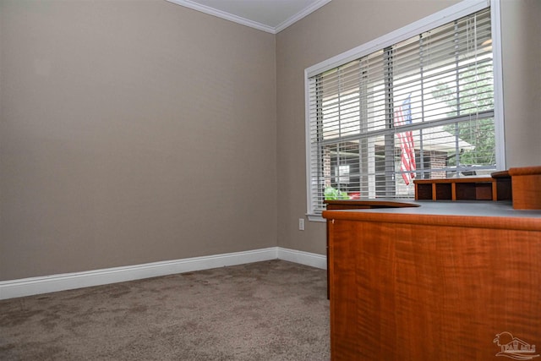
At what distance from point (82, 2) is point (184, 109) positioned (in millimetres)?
1155

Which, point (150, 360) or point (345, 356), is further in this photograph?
point (150, 360)

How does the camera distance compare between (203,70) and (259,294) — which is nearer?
(259,294)

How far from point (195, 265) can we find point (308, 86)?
2.09 metres

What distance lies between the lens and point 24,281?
2574 mm

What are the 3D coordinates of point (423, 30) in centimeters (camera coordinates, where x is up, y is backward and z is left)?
(110, -258, -112)

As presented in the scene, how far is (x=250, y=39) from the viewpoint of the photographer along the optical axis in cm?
384

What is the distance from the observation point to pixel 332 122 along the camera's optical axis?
339 cm

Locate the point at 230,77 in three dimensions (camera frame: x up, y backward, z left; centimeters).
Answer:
(107, -366, 42)

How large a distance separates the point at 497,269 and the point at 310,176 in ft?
9.21

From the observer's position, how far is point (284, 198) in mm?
3857

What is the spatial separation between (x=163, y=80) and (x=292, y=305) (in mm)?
2277

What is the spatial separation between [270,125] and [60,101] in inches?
80.0

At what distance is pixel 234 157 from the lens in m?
3.66

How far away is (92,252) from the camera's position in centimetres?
284

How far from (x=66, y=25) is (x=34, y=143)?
38.1 inches

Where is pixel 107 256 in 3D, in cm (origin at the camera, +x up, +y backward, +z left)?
(-63, -291, 134)

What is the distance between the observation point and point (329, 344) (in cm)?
165

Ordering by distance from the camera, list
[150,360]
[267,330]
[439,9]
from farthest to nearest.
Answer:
[439,9]
[267,330]
[150,360]

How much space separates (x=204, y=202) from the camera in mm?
3443

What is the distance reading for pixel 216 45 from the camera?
359 centimetres

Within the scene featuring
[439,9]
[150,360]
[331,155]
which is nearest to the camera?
[150,360]

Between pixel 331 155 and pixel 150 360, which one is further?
pixel 331 155
